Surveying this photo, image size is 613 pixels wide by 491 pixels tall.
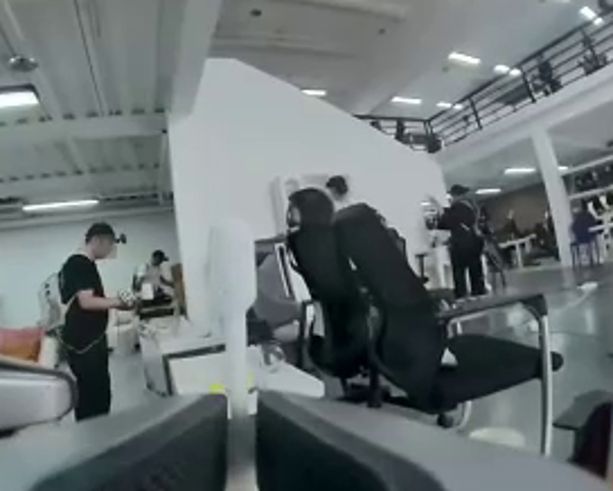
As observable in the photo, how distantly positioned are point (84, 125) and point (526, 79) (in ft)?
21.315

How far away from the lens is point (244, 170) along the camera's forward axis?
3.286 m

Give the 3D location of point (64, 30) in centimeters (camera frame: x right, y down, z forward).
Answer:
(-159.6, -147.6, 167.7)

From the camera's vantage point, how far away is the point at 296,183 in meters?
3.606

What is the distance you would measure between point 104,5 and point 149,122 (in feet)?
5.083

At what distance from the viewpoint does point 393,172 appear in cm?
456.1

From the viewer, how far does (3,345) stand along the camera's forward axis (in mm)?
2508

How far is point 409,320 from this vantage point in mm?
1045

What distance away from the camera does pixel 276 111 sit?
12.303ft

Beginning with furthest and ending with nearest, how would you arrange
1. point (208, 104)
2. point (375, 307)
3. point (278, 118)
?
point (278, 118) → point (208, 104) → point (375, 307)

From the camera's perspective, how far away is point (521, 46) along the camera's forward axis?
4.816 m

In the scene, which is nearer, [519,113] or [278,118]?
[278,118]

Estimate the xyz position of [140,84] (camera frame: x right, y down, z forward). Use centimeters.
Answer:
(-143.5, -144.2, 258.1)

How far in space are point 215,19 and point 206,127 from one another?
148.5 centimetres

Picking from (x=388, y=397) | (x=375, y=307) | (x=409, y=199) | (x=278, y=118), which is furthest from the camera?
(x=409, y=199)

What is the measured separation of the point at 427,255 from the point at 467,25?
413.9 cm

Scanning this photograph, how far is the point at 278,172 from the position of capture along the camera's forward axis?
11.556 ft

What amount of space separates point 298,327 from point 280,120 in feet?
8.395

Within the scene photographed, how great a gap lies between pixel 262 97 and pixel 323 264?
288.6 centimetres

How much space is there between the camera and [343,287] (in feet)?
4.780

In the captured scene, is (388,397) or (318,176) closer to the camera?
(388,397)

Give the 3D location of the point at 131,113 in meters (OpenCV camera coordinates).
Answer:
(-1.748, -1.352, 3.003)

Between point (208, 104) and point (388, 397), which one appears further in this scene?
point (208, 104)
